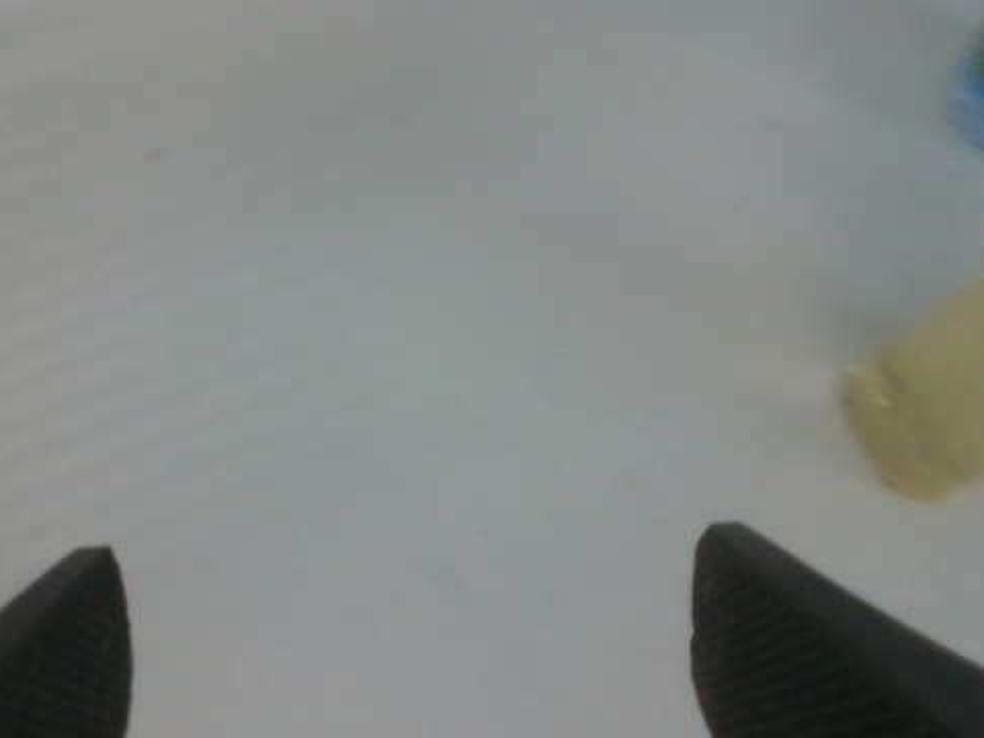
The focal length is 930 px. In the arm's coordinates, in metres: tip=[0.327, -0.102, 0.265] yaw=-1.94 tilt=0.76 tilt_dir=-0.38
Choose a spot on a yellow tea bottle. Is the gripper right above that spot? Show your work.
Yellow tea bottle: pixel (948, 390)
Going straight down, the gripper lands at: (412, 704)
Gap right in the picture ≈ 0.197 m
Gap up in the picture ≈ 0.100 m
Picture right, in the arm's axes = (cos(yaw), sin(yaw)) = (cos(-1.94), sin(-1.94)) = (-0.361, -0.933)
Picture up, in the arm's axes = (-sin(yaw), cos(yaw)) = (0.933, -0.361)
Move = gap right × picture right + gap up × picture up = 0.197 × (-0.361, -0.933) + 0.100 × (0.933, -0.361) = (0.022, -0.220) m
Target = tip + move = (0.327, -0.102) + (0.022, -0.220) = (0.349, -0.322) m
Distance to move = √(0.022² + (-0.220)²) = 0.221 m
Lined up (within 0.02 m)? 0.221 ≥ 0.02, so no
